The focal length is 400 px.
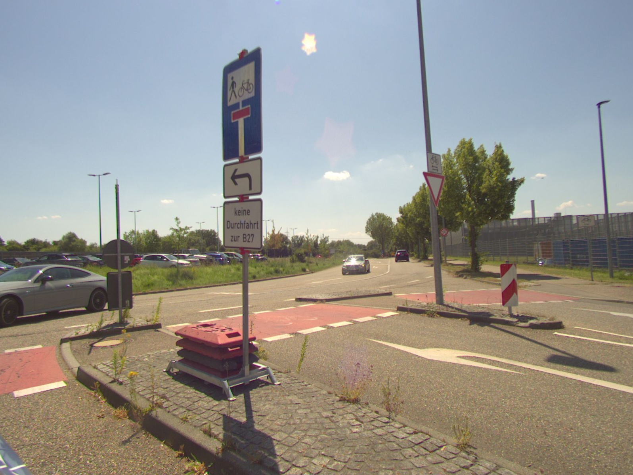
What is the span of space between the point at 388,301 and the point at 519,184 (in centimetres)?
1503

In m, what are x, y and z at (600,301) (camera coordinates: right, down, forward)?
(7.66, 1.68, 11.06)

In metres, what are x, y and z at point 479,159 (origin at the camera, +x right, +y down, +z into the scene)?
(9.22, -4.26, 22.85)

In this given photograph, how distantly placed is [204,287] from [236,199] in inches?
831

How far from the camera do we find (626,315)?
8.26 metres

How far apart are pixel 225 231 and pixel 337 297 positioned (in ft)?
24.9

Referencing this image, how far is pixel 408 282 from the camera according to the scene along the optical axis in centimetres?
1855

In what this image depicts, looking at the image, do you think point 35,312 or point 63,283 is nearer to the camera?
point 35,312

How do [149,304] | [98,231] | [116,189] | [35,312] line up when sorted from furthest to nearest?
[98,231] > [149,304] > [35,312] > [116,189]

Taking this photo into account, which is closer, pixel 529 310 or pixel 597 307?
pixel 529 310

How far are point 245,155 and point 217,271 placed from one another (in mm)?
25970

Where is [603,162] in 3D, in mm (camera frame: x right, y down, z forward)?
(12555, -3201, 17912)

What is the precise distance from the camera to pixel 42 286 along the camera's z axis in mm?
9833

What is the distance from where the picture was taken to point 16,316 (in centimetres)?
907

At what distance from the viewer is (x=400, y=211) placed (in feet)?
177

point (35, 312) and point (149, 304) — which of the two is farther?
point (149, 304)

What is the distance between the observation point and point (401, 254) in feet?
179

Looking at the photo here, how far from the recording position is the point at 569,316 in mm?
7647

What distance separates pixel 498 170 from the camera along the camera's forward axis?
21173 mm

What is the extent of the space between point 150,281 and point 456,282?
1624 centimetres

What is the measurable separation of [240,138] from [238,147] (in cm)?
7

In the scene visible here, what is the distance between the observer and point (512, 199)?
21.7m

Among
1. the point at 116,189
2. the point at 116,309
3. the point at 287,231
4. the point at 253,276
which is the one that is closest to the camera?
the point at 287,231
